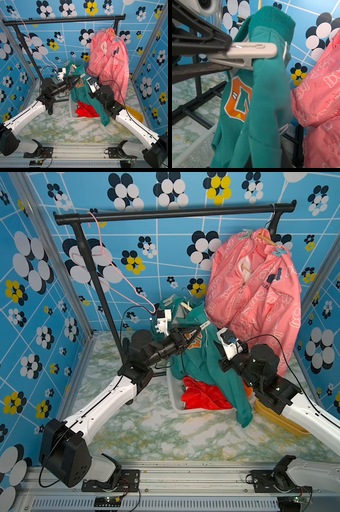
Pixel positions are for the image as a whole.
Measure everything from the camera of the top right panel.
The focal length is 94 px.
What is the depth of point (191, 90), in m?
0.546
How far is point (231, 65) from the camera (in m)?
0.092
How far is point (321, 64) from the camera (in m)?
0.324
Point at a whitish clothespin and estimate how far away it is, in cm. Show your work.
Location: (249, 53)
Edge pixels: (206, 54), (274, 57)
Size in pixels = √((274 - 206)² + (57 - 54)²) = 68 px
Actual size ≈ 5.8 cm
Distance = focal length · actual size / size in pixels = 94 · 5.8 / 68 = 8.0 cm
